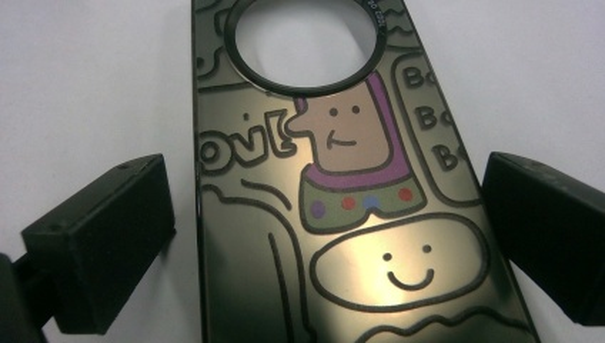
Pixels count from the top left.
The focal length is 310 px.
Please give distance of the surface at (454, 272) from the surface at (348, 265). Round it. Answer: 1 in
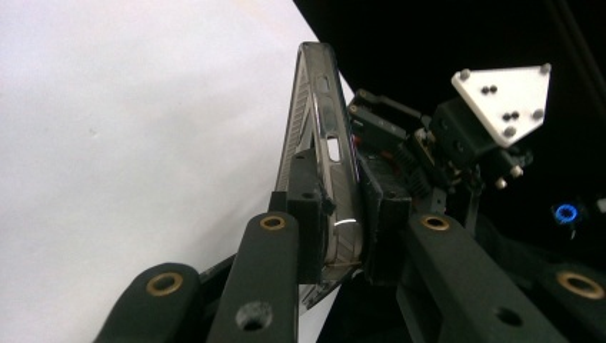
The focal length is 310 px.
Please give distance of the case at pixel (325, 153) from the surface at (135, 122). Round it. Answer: 8 in
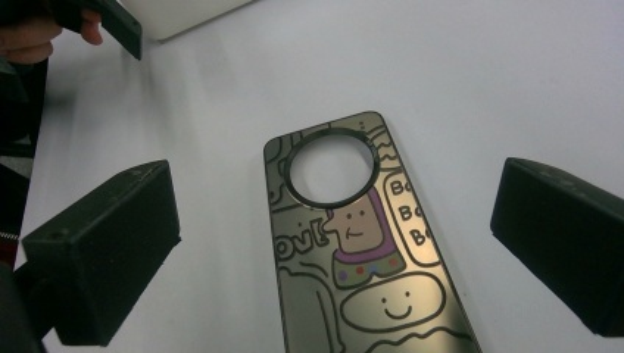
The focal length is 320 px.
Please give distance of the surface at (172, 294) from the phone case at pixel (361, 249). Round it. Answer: 4 in
